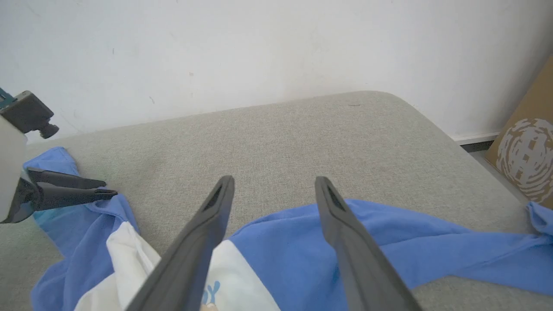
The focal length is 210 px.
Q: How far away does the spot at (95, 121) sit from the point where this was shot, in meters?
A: about 0.59 meters
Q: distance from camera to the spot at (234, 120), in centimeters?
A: about 40 centimeters
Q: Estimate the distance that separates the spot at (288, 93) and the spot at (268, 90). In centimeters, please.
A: about 6 centimeters
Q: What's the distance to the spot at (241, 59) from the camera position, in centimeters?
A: about 51 centimeters
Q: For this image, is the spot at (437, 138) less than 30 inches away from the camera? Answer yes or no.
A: yes
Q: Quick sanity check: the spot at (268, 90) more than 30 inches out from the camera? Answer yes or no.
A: no
